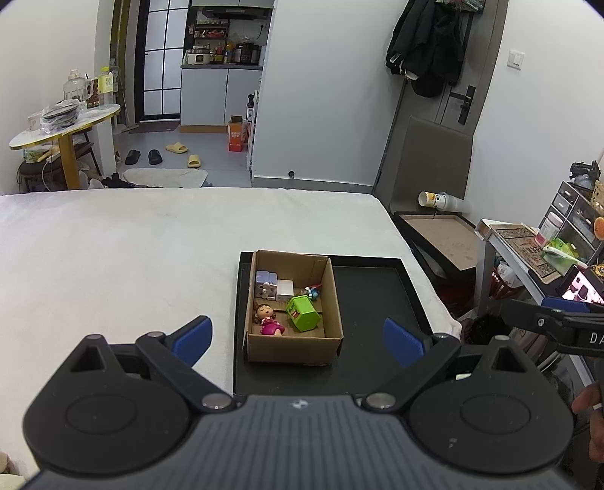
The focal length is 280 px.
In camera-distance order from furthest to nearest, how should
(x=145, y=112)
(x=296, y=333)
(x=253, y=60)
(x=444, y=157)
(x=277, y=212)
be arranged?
(x=145, y=112) > (x=253, y=60) > (x=444, y=157) > (x=277, y=212) > (x=296, y=333)

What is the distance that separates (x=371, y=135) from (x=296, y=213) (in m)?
1.248

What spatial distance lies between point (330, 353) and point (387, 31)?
71.36 inches

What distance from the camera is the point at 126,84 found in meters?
2.381

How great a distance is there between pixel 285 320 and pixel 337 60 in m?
1.597

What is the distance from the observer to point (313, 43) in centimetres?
134.9

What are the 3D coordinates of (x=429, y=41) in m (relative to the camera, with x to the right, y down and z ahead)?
(0.666, -1.068, 1.016)

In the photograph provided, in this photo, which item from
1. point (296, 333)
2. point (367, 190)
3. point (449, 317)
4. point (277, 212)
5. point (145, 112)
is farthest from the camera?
point (145, 112)

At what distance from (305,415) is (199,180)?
6.463 ft

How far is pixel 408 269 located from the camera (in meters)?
0.731

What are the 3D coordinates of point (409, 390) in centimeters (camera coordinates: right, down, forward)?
(2.9, 3.6, 6.2)

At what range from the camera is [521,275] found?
0.449 meters

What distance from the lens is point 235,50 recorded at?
236.3 centimetres

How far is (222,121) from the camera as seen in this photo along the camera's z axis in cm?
261.5

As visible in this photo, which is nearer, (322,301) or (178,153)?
(322,301)

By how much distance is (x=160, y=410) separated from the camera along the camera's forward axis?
2.03 inches

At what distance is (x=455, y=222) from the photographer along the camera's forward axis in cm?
107.6

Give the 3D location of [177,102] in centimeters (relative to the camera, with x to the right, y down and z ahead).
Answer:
(-139.2, -173.8, 274.0)

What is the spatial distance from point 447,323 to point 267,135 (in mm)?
1595

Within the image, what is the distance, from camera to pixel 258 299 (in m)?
0.572

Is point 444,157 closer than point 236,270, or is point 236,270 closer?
point 236,270

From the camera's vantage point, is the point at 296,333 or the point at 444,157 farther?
the point at 444,157

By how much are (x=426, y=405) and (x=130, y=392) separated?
7.2 centimetres
